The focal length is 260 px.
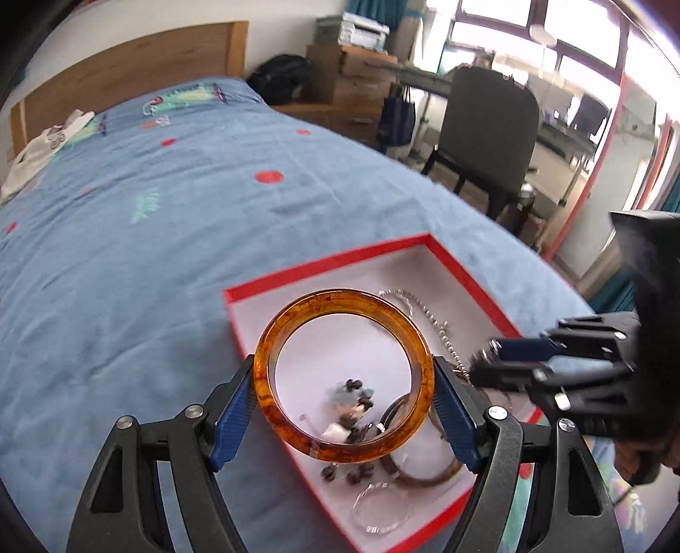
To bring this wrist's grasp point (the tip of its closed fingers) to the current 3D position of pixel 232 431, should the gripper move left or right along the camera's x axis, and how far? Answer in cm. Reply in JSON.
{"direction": "left", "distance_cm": 3.8}

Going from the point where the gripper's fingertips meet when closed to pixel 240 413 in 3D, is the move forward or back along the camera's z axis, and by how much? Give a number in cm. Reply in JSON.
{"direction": "back", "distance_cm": 4.8}

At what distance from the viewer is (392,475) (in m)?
0.142

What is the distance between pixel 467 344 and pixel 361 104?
1717mm

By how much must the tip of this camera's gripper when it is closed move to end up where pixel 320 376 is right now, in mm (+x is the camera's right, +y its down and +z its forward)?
(-18, 28, 54)

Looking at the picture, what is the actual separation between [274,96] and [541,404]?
160.3 cm

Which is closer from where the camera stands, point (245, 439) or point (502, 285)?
point (245, 439)

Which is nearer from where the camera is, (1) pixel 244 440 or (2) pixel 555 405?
(2) pixel 555 405

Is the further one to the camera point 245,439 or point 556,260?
point 556,260

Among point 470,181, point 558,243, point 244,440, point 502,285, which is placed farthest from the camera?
point 558,243

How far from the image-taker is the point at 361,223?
1.020 feet

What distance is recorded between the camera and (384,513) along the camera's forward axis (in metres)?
0.125

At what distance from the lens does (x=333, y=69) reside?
113.9 cm

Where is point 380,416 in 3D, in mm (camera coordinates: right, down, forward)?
(25, 90, 170)

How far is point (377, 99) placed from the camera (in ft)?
4.635

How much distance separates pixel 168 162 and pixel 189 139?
14.8cm

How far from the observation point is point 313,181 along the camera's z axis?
1.214ft

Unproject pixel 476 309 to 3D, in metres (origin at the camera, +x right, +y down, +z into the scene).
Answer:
(0.127, 0.019, 0.231)

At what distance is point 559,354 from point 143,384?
298 millimetres

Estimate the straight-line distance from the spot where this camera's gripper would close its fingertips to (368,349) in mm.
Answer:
79

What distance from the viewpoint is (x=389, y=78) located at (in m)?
1.273

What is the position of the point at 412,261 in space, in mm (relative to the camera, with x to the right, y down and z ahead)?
(70, -29, 265)

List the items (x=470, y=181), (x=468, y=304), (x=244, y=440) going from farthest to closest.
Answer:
(x=470, y=181) > (x=468, y=304) > (x=244, y=440)

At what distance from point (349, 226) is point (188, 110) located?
976mm

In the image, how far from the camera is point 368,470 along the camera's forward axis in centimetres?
14.2

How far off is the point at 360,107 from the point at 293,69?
0.515 meters

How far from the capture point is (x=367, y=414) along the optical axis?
0.559ft
